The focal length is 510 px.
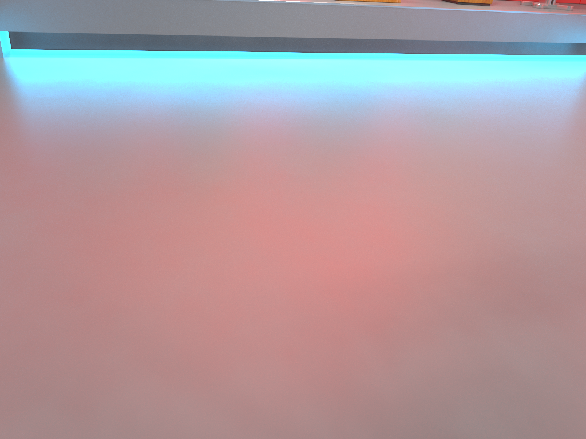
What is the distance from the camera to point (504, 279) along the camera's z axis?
0.82 meters

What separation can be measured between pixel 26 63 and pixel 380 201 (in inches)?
63.6

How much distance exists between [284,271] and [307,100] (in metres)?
1.06

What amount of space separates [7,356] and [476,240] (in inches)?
29.9

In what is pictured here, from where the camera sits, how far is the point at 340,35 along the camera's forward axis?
2.39 meters

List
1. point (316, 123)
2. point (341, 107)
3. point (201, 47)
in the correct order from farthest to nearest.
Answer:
point (201, 47), point (341, 107), point (316, 123)

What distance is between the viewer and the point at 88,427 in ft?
1.70

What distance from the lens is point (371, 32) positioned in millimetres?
2426

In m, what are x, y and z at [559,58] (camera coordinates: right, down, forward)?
(1.55, -0.93, 2.94)

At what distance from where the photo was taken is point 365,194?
108cm

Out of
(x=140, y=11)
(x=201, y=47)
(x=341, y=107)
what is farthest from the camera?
(x=201, y=47)

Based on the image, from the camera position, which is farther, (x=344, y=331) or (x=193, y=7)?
(x=193, y=7)

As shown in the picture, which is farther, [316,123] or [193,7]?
[193,7]

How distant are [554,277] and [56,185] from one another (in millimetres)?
936

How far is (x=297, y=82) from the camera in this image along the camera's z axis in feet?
6.44

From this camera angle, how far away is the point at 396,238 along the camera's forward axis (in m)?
0.91

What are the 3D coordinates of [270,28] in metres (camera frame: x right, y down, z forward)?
(-0.10, -0.86, 2.28)

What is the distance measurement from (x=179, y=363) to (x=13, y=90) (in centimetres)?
138

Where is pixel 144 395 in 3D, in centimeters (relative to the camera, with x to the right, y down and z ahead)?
(-16, 19, 56)

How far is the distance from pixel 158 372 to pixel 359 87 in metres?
1.59

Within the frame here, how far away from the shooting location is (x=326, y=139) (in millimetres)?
1381

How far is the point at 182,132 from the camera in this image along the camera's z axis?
135 centimetres

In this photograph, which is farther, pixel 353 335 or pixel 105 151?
pixel 105 151
